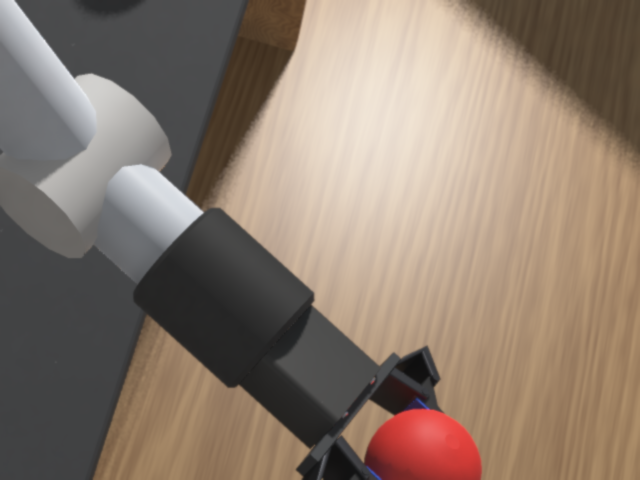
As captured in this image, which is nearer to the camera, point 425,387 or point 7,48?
point 7,48

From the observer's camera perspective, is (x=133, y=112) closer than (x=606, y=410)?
Yes

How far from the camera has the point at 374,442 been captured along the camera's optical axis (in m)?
0.82

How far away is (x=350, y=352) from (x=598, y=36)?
1.28 m

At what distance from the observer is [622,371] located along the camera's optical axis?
181.1cm

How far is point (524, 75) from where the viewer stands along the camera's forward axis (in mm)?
1977

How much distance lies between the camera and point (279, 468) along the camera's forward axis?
1703 mm

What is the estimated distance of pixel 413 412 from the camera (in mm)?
820

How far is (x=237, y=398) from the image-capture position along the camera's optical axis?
5.684ft

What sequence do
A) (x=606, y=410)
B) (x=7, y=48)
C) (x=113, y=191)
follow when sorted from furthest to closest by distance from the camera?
1. (x=606, y=410)
2. (x=113, y=191)
3. (x=7, y=48)

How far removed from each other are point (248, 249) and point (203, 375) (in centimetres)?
94.1

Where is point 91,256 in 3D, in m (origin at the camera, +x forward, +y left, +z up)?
(0.986, 0.148, -0.011)

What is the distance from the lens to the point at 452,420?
2.697ft

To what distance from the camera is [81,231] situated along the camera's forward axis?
0.80 m

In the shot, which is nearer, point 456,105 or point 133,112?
point 133,112

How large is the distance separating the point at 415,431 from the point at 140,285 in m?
0.17

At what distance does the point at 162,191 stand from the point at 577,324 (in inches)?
42.95

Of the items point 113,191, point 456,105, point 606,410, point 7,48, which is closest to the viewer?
point 7,48

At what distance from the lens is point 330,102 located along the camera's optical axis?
75.61 inches

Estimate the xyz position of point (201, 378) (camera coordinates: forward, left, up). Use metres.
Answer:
(1.737, 0.136, -0.158)

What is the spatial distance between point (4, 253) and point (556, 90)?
3.727 feet

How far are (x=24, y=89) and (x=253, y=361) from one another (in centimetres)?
18.4

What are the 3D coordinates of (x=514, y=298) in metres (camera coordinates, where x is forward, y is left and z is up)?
(1.834, -0.235, -0.071)
